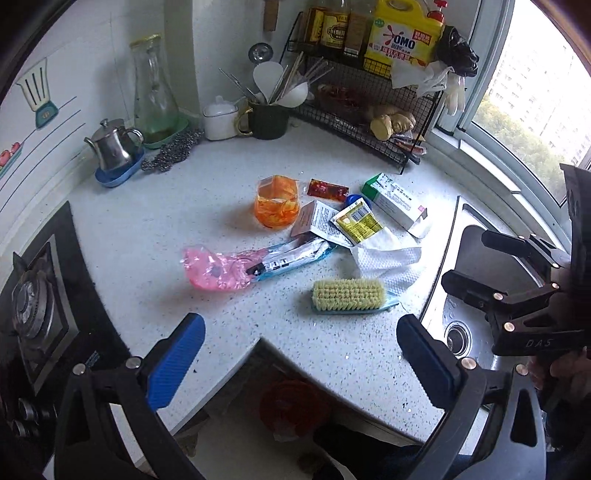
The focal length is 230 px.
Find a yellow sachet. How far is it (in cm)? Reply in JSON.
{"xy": [360, 221], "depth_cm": 31.9}
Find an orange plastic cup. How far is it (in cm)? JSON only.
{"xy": [276, 203], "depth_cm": 27.5}
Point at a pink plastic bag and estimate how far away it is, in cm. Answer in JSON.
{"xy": [218, 271], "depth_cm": 21.4}
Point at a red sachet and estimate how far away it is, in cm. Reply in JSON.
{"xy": [327, 189], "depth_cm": 36.9}
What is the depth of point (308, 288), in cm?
27.6
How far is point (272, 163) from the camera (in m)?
0.400
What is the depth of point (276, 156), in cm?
41.4
